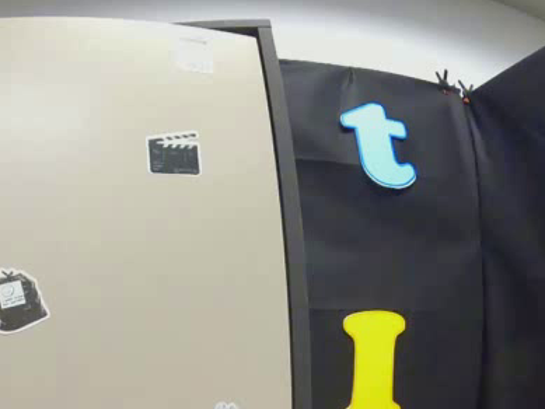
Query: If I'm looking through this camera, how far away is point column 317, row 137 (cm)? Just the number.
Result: 119.4
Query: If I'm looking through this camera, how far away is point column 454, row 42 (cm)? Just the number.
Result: 155.9
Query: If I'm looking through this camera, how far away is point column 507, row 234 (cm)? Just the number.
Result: 114.8
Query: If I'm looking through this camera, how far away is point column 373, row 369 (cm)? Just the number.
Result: 102.6
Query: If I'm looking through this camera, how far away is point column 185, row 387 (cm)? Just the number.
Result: 32.6
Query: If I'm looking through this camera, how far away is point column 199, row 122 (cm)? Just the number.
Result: 41.6
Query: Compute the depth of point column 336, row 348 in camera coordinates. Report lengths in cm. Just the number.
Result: 102.2
